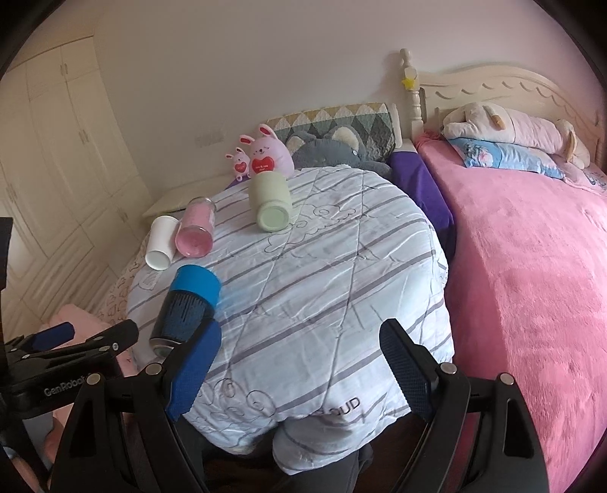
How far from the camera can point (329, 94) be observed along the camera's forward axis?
1.055 metres

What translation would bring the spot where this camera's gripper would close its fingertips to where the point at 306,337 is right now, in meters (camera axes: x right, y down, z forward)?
(0.007, 0.041, 0.098)

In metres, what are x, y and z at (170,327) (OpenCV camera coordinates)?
(-0.132, 0.070, 0.207)

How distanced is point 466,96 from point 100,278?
9.293 ft

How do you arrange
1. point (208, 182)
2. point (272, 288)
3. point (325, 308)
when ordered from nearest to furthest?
point (325, 308) → point (272, 288) → point (208, 182)

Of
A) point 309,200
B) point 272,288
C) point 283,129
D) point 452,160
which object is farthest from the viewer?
point 283,129

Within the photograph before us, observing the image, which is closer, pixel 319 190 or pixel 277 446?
pixel 277 446

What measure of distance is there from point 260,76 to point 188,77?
55.2 cm

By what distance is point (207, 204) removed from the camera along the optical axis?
1.439ft

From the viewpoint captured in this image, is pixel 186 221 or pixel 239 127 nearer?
pixel 186 221

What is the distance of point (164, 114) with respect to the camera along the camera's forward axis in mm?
1322

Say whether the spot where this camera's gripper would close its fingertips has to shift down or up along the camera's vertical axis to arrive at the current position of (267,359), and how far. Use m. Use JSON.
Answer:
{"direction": "down", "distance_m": 0.063}

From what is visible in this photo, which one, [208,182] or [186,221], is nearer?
[186,221]

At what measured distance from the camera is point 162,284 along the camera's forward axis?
0.363 m

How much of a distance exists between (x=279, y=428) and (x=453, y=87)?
1497 millimetres

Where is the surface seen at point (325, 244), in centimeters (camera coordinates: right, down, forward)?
(3.8, -2.2, 33.1)

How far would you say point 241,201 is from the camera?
0.528m

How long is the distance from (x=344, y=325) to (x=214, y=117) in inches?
63.41

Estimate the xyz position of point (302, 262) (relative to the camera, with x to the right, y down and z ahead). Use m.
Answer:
(0.006, 0.003, 0.314)

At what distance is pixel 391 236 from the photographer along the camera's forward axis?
1.015 ft

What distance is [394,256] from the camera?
28.2 centimetres

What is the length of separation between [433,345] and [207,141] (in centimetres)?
174.6

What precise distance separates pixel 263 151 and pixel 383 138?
745 mm

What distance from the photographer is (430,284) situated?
261 mm

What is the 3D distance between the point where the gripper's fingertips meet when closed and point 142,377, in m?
0.088

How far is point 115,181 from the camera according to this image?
152.7 centimetres

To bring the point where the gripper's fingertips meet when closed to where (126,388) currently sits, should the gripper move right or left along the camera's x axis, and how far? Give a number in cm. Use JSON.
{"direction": "left", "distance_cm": 6.4}
